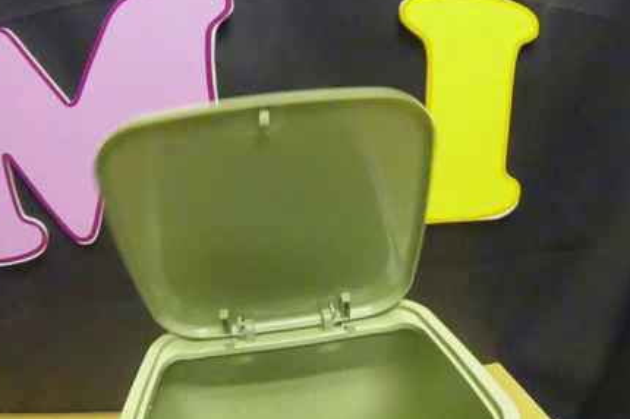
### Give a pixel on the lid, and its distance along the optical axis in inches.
(268, 208), 11 in

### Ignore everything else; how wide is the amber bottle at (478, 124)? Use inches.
no amber bottle in view

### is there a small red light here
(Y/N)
N

